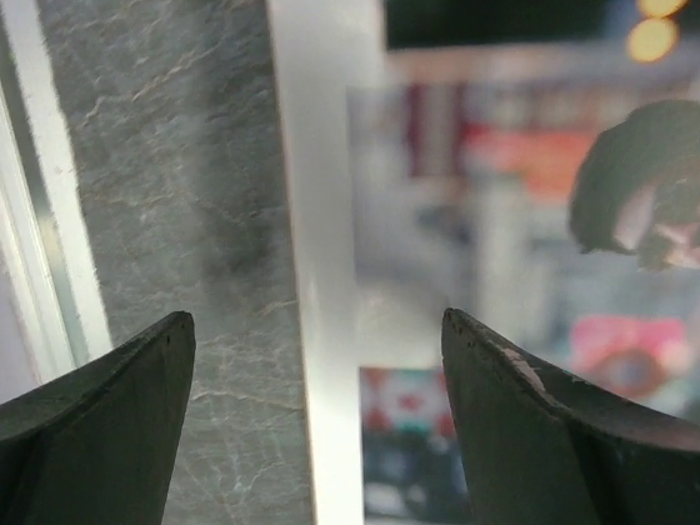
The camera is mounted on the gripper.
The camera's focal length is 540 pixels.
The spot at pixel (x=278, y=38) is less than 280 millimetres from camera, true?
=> Yes.
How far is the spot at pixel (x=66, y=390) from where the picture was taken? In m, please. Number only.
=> 0.088
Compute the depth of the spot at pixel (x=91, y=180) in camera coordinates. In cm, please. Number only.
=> 15.5
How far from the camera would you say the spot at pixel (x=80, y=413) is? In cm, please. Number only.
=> 7.9
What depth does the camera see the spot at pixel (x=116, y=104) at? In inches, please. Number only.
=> 5.6
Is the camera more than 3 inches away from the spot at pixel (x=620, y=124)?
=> Yes.
